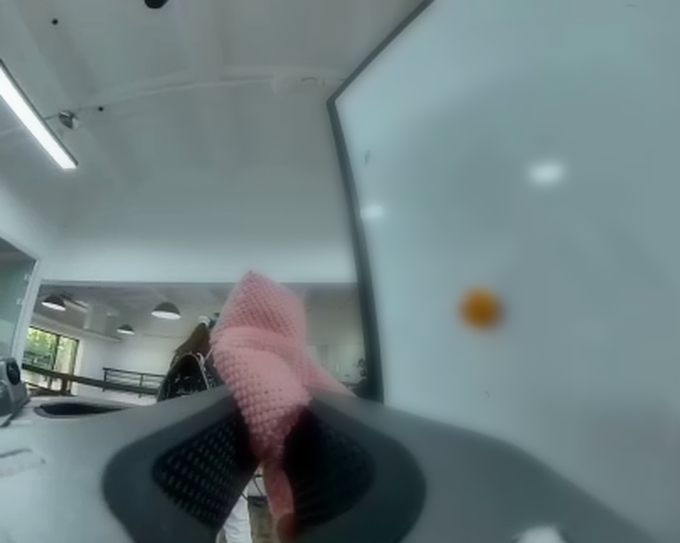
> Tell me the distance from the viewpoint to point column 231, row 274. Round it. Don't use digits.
two hundred forty-four centimetres
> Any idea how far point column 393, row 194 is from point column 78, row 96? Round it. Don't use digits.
three hundred seventeen centimetres
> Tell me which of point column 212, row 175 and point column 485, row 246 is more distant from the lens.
point column 212, row 175
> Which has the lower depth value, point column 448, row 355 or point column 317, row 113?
point column 448, row 355
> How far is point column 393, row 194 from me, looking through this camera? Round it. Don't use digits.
thirty-two centimetres
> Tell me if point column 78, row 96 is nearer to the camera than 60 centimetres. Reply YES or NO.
NO
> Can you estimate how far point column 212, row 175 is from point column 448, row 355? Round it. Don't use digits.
three hundred thirty-five centimetres
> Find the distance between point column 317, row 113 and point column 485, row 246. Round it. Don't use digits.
two hundred sixty-five centimetres
